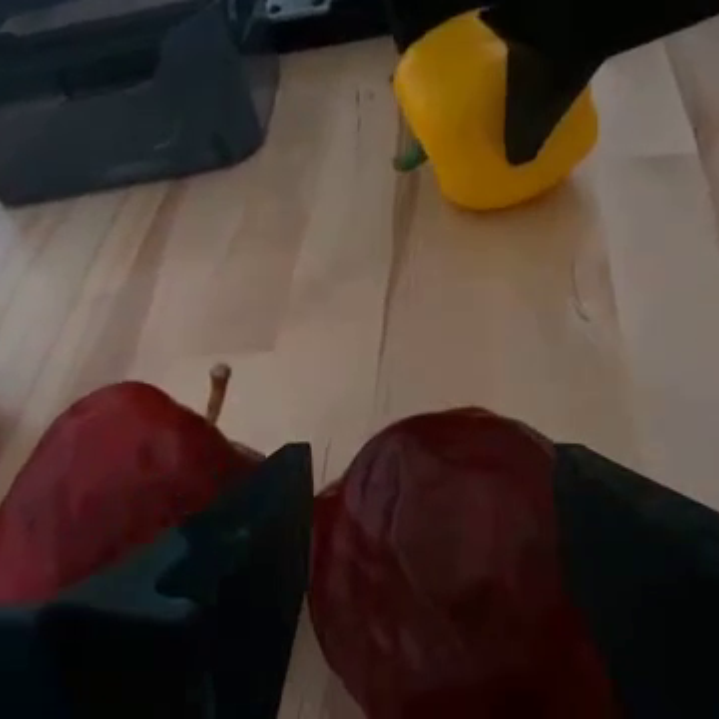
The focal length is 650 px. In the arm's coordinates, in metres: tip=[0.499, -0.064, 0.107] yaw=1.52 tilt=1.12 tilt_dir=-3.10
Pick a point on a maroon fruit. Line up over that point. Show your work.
Maroon fruit: at (450, 560)
Where the gripper would land: (460, 556)
Error right in the picture ≈ -0.002 m
Error up in the picture ≈ -0.001 m
Picture right, in the arm's axes = (cos(yaw), sin(yaw)) = (cos(1.52), sin(1.52)) = (0.051, 0.999)
Picture up, in the arm's axes = (-sin(yaw), cos(yaw)) = (-0.999, 0.051)
Move = error right × picture right + error up × picture up = -0.002 × (0.051, 0.999) + (-0.001) × (-0.999, 0.051) = (0.001, -0.002) m
Target = tip + move = (0.499, -0.064) + (0.001, -0.002) = (0.500, -0.066) m
Distance to move = √(0.001² + (-0.002)²) = 0.002 m
Lined up before the move (within 0.02 m)? 0.002 < 0.02, so yes
